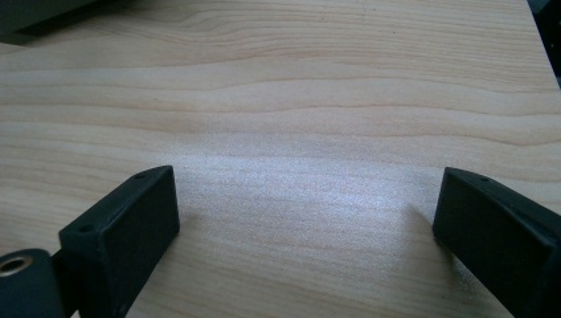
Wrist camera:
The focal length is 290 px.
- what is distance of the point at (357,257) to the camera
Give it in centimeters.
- 11.7 cm
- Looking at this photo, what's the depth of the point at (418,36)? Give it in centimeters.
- 17.4 cm
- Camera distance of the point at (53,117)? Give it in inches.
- 6.3 in
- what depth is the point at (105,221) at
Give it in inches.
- 2.5 in
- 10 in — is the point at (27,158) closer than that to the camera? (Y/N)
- Y
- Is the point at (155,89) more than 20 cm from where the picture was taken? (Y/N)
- N
